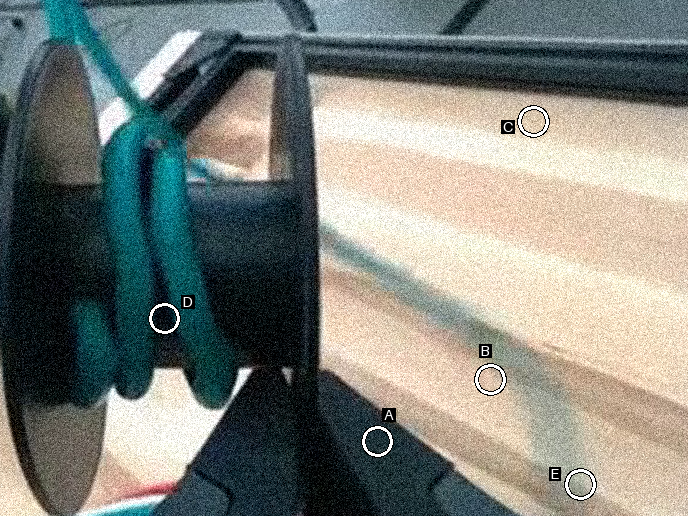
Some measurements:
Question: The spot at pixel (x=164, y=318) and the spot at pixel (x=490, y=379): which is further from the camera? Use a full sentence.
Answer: In this photo, of the spot at pixel (x=164, y=318) and the spot at pixel (x=490, y=379), the more distant one is the spot at pixel (x=490, y=379).

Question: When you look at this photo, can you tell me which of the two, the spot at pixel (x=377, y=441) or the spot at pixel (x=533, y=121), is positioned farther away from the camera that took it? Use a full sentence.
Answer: Between the spot at pixel (x=533, y=121) and the spot at pixel (x=377, y=441), the one that lies farther from the camera is the spot at pixel (x=533, y=121).

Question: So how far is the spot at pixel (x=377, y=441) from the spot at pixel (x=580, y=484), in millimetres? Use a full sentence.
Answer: The distance separating the spot at pixel (x=377, y=441) and the spot at pixel (x=580, y=484) is roughly 235mm.

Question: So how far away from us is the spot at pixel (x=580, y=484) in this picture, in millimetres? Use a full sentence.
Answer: Relative to the camera, the spot at pixel (x=580, y=484) sits at a depth of 293mm.

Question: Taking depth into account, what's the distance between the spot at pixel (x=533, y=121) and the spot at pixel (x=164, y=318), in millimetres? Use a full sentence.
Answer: From the spot at pixel (x=533, y=121) to the spot at pixel (x=164, y=318) it is 364mm.

